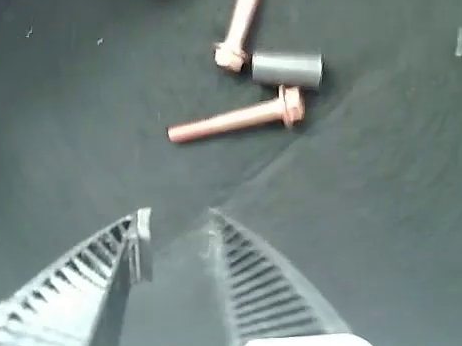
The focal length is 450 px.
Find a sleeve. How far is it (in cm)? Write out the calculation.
Pixel: (285, 69)
Endpoints: (286, 85), (288, 53)
Apparent size = √((288 - 286)² + (85 - 53)²) = 32 px
True size ≈ 1.5 cm
Depth = focal length × true size / apparent size = 450 × 1.5 / 32 = 21.1 cm
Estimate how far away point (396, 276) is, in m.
0.22
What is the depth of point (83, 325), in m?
0.08
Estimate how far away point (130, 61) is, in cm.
25.7
